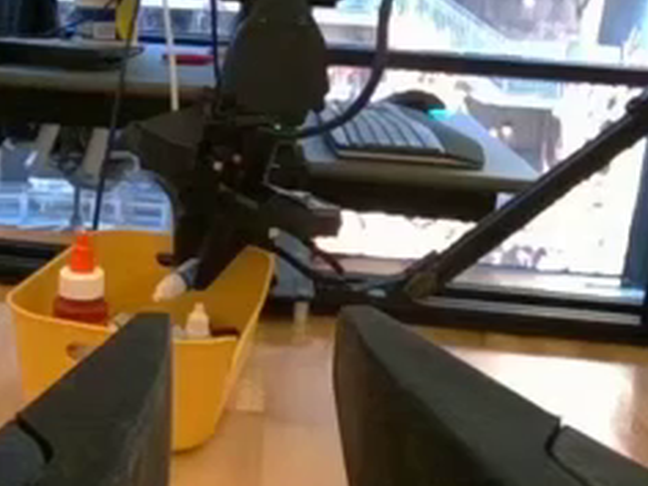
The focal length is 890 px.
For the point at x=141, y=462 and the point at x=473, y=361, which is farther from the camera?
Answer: The point at x=473, y=361.
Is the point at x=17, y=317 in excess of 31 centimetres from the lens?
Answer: Yes.
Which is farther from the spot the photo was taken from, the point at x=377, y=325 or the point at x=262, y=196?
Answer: The point at x=262, y=196.
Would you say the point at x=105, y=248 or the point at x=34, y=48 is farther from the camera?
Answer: The point at x=34, y=48.
